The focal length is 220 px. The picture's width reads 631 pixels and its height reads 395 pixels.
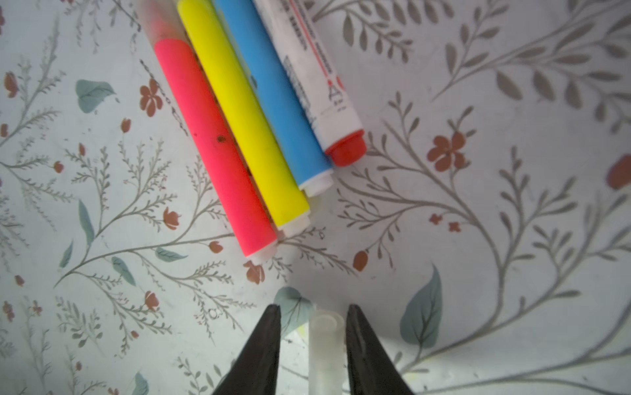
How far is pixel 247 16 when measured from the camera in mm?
82

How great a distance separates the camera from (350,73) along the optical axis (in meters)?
0.09

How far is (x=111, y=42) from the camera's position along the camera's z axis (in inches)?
4.69

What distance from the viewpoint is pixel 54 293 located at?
164 millimetres

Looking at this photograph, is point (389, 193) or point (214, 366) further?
point (214, 366)

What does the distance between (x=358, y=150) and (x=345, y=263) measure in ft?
0.15

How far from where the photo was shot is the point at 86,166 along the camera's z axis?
0.449 feet

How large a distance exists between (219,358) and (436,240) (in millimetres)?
128

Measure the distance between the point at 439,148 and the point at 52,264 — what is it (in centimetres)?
25.8

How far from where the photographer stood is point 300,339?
10.6cm

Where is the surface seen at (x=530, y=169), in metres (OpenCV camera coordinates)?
(0.072, -0.007, 0.073)

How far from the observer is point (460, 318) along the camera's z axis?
84 mm

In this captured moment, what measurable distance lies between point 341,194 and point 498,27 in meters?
0.07

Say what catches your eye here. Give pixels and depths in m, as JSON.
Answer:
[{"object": "short translucent whitish plastic cap", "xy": [326, 349], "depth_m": 0.097}, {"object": "blue barrel", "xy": [273, 95], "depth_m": 0.082}, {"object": "pink-red barrel", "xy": [211, 143], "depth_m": 0.092}, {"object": "yellow barrel", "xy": [242, 119], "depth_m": 0.087}]

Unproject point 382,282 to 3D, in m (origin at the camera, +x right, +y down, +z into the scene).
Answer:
(0.029, 0.035, 0.092)

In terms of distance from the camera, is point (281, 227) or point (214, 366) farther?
point (214, 366)

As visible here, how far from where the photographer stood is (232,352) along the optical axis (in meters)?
0.12
